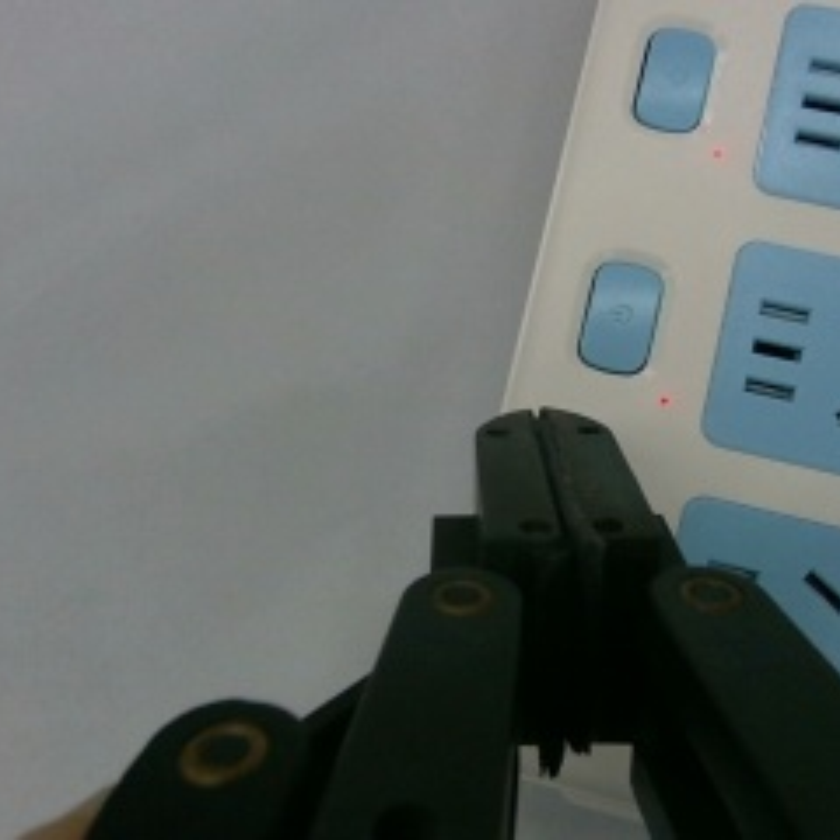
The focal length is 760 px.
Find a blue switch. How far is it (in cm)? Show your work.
Position in the image: (680, 50)
Opposite edges: (641, 71), (705, 88)
Size in pixels = sqrt((705 - 641)^2 + (88 - 71)^2) = 66 px
Actual size: about 1.1 cm
Distance from the camera = focal length * actual size / size in pixels = 760 * 1.1 / 66 = 12.7 cm
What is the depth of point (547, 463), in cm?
9.2
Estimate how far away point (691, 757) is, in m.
0.066
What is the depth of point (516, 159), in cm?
15.9
